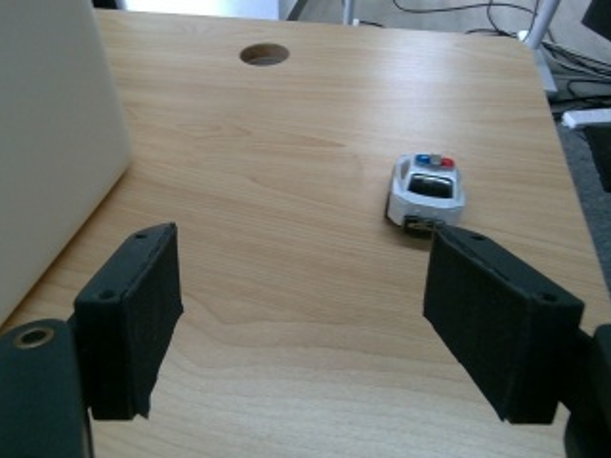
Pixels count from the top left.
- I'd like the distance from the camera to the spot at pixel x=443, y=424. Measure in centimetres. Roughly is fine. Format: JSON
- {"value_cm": 18}
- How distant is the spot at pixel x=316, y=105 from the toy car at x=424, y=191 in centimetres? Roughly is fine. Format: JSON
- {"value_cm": 15}
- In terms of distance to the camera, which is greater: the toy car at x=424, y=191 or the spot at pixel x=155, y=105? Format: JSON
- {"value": "spot at pixel x=155, y=105"}
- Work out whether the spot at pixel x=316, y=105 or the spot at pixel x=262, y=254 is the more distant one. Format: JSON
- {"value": "spot at pixel x=316, y=105"}
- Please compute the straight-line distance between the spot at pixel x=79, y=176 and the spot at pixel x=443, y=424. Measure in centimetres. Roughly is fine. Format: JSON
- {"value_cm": 22}
